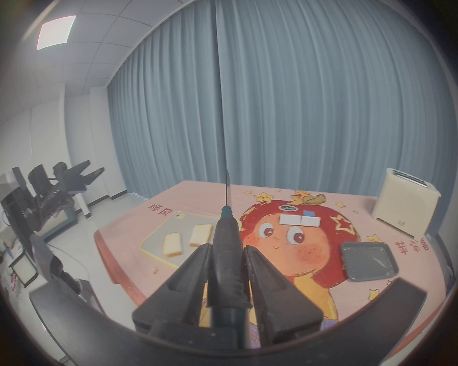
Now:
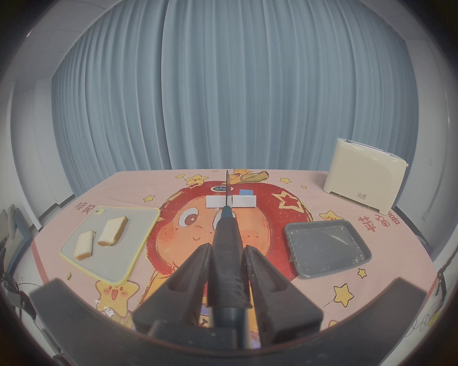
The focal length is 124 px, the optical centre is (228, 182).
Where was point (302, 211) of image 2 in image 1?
[353, 233]
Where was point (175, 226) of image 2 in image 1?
[257, 237]
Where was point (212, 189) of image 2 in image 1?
[280, 207]
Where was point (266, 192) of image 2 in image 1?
[325, 214]
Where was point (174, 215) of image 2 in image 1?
[253, 227]
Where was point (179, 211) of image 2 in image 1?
[257, 225]
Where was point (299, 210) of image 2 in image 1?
[351, 232]
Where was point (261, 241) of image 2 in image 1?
[323, 253]
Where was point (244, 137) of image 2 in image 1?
[299, 156]
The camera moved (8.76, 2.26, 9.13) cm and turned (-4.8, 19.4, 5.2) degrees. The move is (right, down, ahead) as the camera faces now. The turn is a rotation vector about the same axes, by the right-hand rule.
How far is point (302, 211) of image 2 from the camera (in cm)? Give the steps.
Same point in image 1: (353, 233)
Lens distortion: too large to triangulate
Depth ≈ 26.2 cm
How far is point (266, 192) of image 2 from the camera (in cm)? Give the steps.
Same point in image 1: (325, 214)
Lens distortion: too large to triangulate
Depth ≈ 34.2 cm
